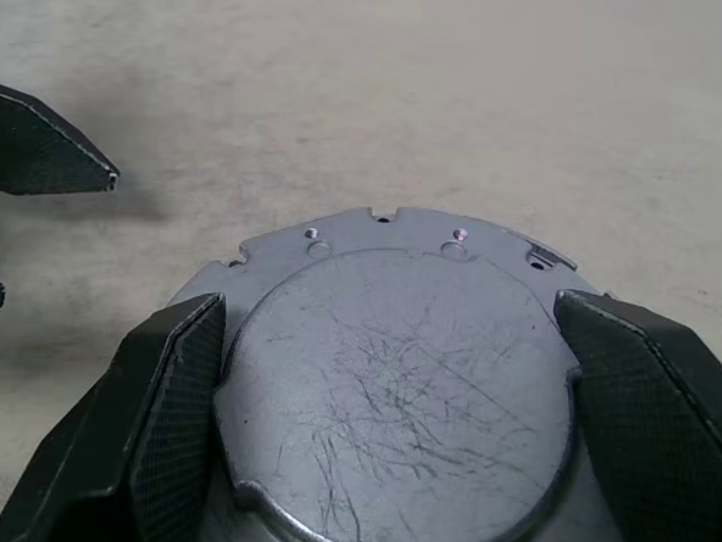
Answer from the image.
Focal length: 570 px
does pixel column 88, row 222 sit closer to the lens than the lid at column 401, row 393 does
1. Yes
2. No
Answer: 2. No
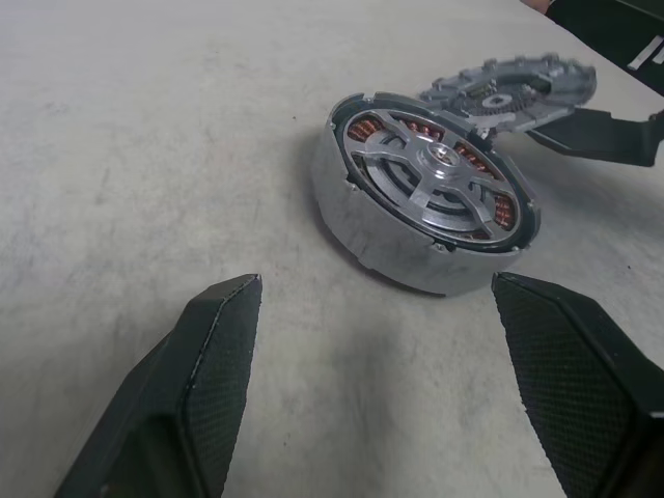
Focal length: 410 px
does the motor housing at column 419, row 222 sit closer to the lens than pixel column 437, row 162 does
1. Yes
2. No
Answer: 1. Yes
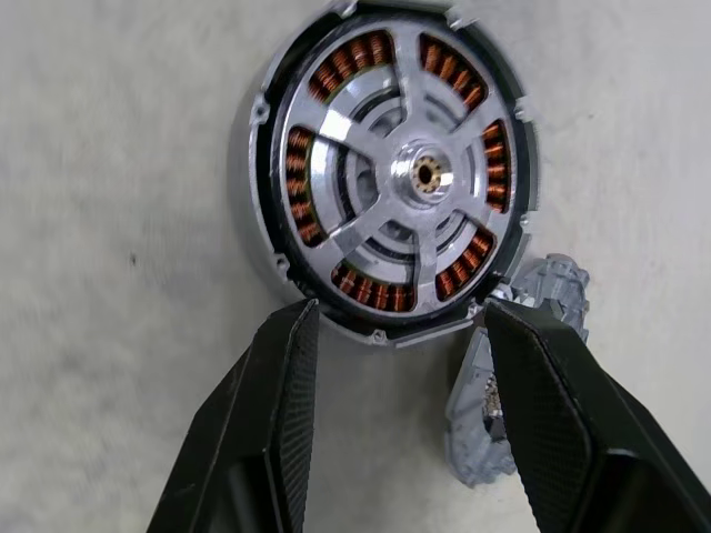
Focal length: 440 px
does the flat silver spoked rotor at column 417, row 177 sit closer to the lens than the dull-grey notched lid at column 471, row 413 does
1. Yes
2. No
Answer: 1. Yes
